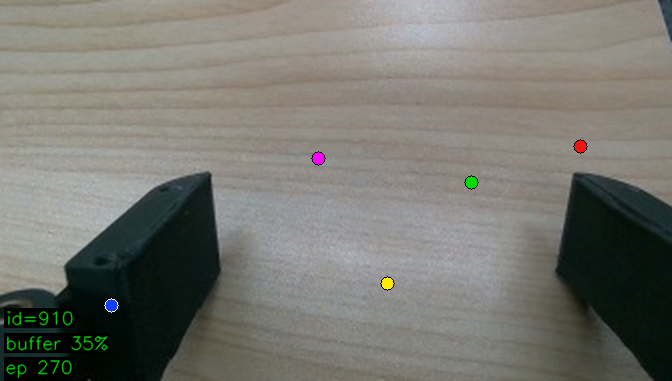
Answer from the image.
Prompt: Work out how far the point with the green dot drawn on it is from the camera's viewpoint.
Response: 11.1 cm.

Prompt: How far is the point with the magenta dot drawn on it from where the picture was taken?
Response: 11.6 cm.

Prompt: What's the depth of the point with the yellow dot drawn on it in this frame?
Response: 10.1 cm.

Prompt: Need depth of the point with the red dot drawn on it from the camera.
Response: 11.5 cm.

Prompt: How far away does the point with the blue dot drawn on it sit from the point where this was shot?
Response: 6.1 cm.

